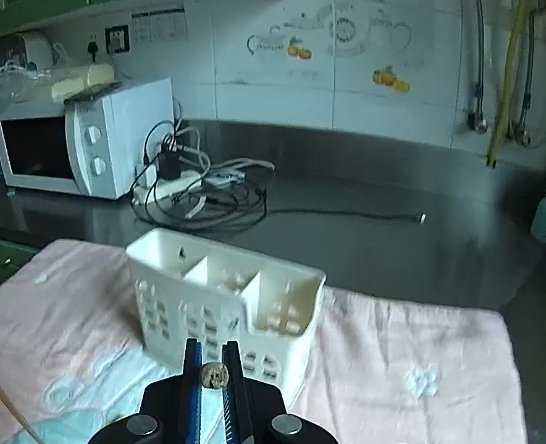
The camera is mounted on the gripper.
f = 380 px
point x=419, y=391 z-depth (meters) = 0.390
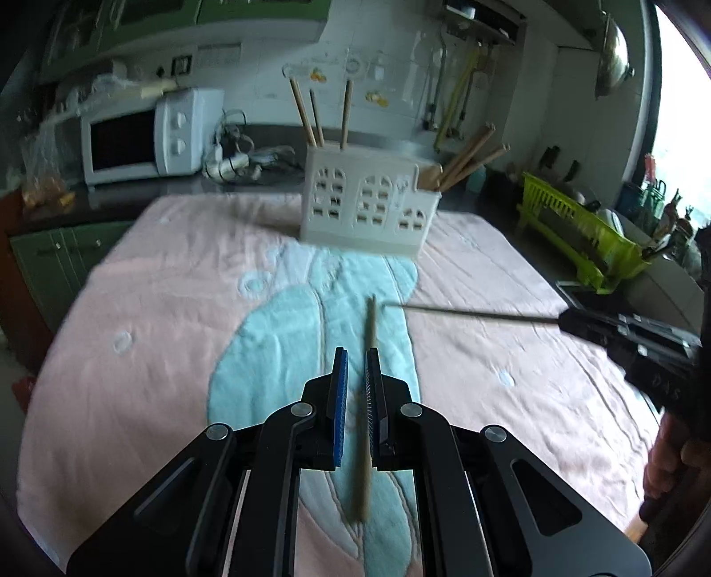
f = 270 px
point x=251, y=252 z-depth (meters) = 0.352
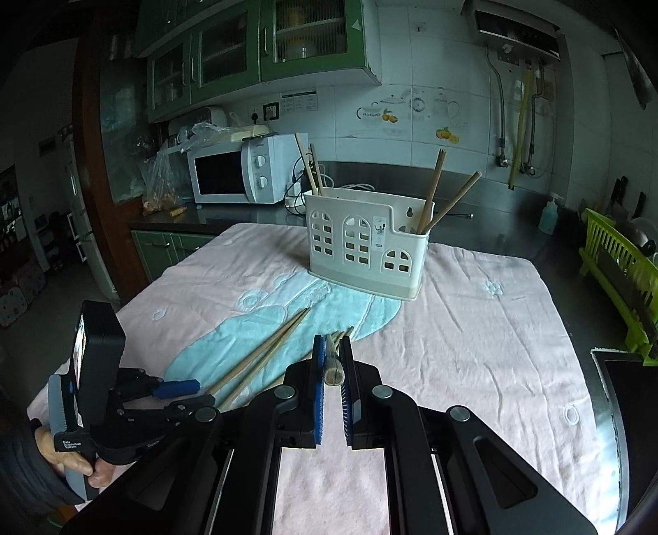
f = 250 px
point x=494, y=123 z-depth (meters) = 0.705
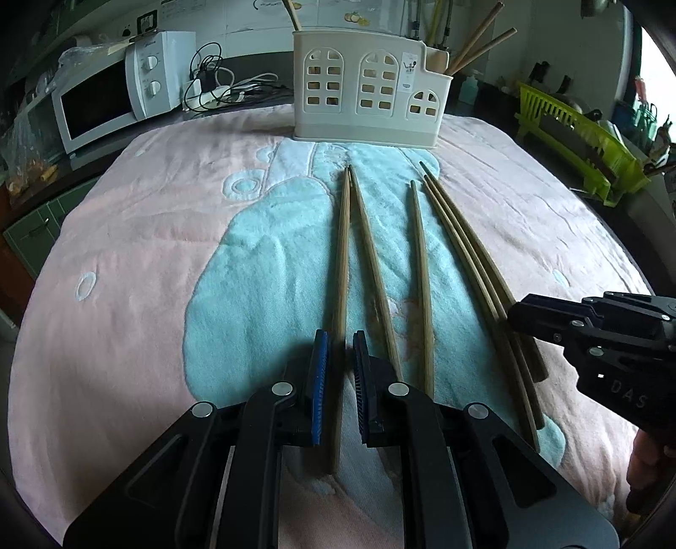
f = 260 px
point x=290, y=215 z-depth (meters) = 0.190
